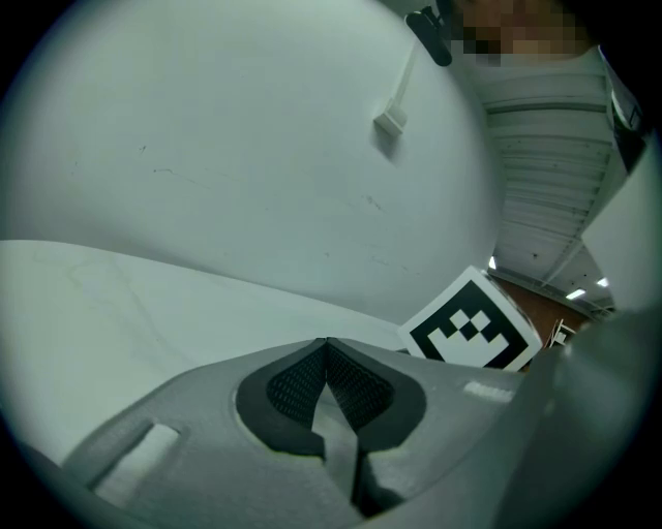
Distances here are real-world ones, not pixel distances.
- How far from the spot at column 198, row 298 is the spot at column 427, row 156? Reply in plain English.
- The distance is about 801 millimetres.
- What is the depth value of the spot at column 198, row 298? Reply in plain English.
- I'd say 220 millimetres.
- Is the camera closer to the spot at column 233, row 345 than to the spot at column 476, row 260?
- Yes
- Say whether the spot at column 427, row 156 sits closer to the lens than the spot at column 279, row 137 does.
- No
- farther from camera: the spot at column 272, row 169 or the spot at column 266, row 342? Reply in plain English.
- The spot at column 272, row 169 is more distant.
